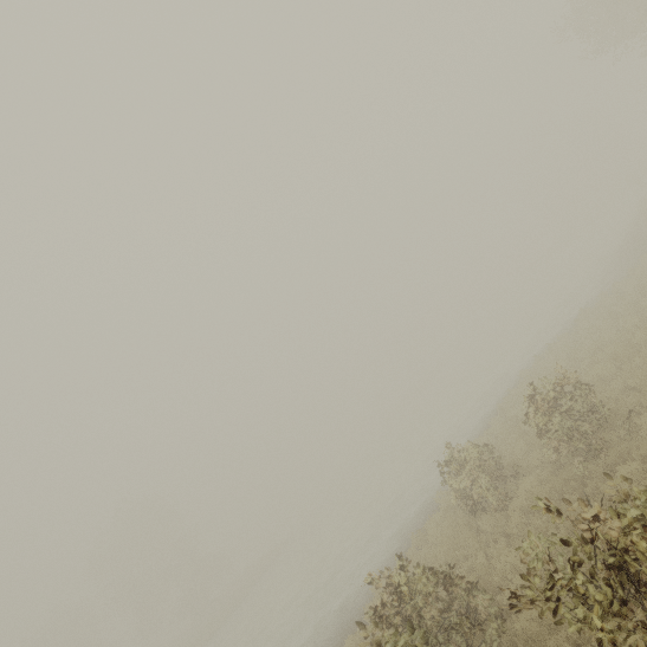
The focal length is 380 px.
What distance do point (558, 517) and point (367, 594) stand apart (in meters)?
13.0

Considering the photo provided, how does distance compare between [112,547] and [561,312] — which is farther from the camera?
[112,547]

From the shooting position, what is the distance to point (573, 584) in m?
3.42

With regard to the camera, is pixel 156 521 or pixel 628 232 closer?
pixel 628 232

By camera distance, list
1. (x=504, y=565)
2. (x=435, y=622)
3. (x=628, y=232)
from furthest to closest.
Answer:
1. (x=628, y=232)
2. (x=504, y=565)
3. (x=435, y=622)

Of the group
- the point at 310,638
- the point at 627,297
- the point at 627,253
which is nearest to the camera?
the point at 627,297

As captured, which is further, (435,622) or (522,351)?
(522,351)

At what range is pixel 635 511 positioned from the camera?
350cm

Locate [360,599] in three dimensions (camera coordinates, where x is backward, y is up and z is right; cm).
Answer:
(-1439, -1020, 141)

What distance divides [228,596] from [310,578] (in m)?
27.7

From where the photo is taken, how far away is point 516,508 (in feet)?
28.9
